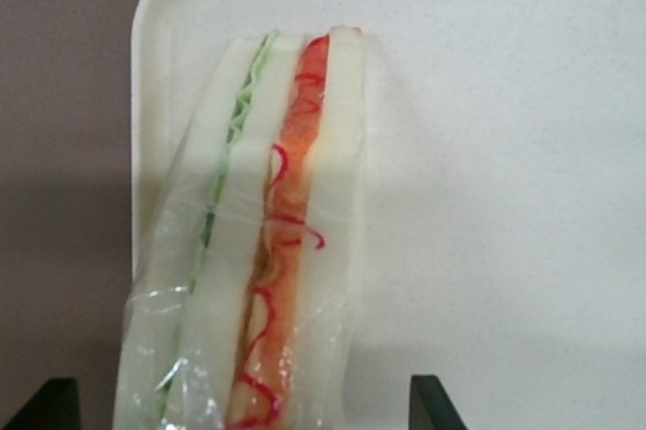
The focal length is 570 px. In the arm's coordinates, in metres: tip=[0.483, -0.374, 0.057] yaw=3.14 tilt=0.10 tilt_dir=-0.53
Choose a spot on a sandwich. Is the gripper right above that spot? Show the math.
Sandwich: at (269, 267)
Where the gripper would land: (275, 383)
Offset right in the image ≈ 0.001 m
Offset up in the image ≈ 0.038 m
Image right, in the arm's axes = (cos(yaw), sin(yaw)) = (cos(3.14), sin(3.14)) = (-1.000, 0.002)
Image up, in the arm's axes = (-sin(yaw), cos(yaw)) = (-0.002, -1.000)
Move = offset right × image right + offset up × image up = 0.001 × (-1.000, 0.002) + 0.038 × (-0.002, -1.000) = (-0.001, -0.038) m
New position = tip + move = (0.483, -0.374) + (-0.001, -0.038) = (0.482, -0.412) m
Distance to move = √((-0.001)² + (-0.038)²) = 0.038 m
Lined up (within 0.02 m)? 0.038 ≥ 0.02, so no
